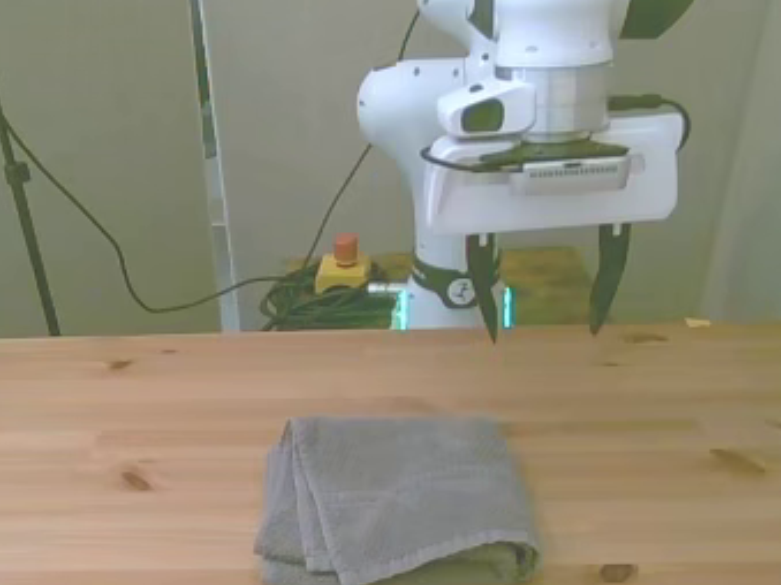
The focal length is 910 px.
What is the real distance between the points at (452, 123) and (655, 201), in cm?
17.6
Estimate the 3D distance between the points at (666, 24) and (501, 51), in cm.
15.3
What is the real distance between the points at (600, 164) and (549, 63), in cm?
9.7
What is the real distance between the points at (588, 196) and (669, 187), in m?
0.062
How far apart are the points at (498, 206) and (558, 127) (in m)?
0.077
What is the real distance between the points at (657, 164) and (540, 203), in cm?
9.2
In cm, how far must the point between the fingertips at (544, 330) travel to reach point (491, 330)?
4.9
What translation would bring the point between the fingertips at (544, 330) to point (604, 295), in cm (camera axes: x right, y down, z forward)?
4.4, -2.7, -2.5
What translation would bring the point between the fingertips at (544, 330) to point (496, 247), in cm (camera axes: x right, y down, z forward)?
-5.0, -6.4, -4.5
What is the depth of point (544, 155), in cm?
68.2
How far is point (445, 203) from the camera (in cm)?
70.9
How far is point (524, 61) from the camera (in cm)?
65.0
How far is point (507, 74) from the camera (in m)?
0.663
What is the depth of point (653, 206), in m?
0.713
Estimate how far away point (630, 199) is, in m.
0.710
